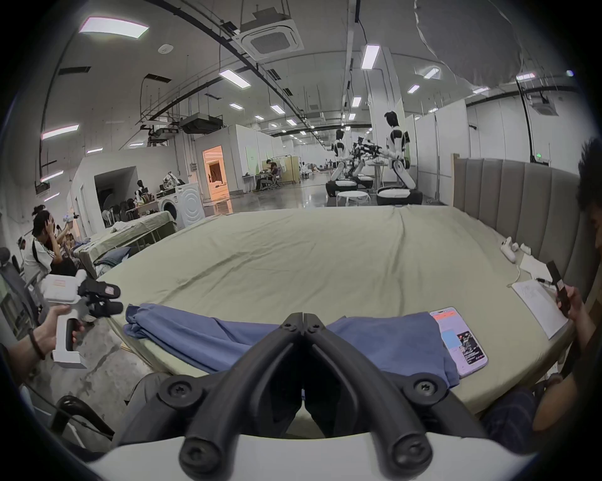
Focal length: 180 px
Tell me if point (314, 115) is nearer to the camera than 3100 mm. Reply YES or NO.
NO
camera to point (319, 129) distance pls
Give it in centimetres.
That's 728.4 cm.
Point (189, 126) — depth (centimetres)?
The depth is 512.6 cm.
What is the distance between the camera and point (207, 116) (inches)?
207.2 in.
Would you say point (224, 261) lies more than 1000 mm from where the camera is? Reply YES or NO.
NO
